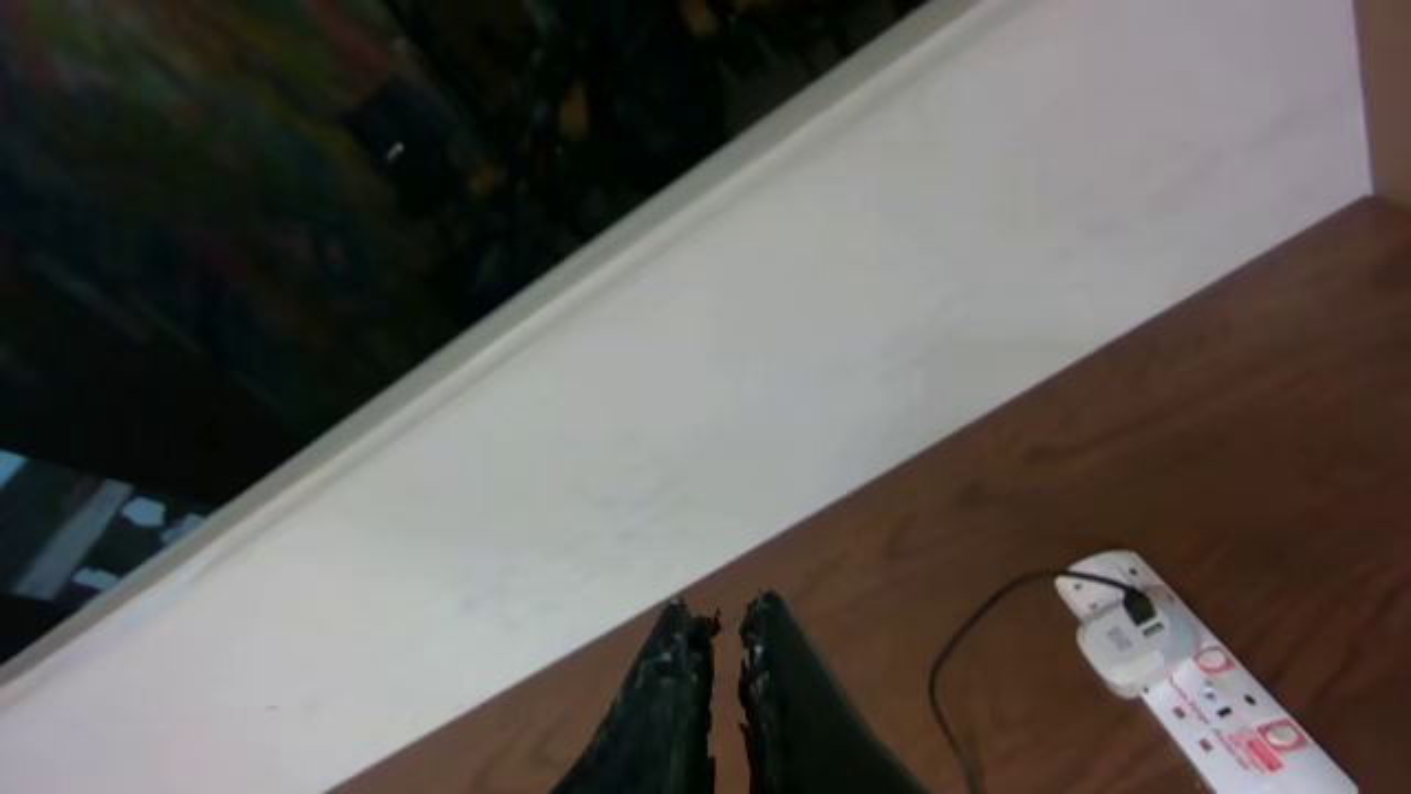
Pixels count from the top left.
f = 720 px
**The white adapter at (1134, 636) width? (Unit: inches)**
2.9 inches.

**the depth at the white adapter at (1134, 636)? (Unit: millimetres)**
487 millimetres.

